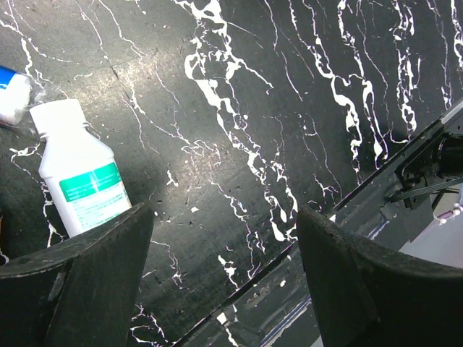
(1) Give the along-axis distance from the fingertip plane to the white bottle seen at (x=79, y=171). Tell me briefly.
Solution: Looks like 0.029 meters.
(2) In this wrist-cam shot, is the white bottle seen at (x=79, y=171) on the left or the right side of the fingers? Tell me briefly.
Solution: The white bottle seen at (x=79, y=171)? left.
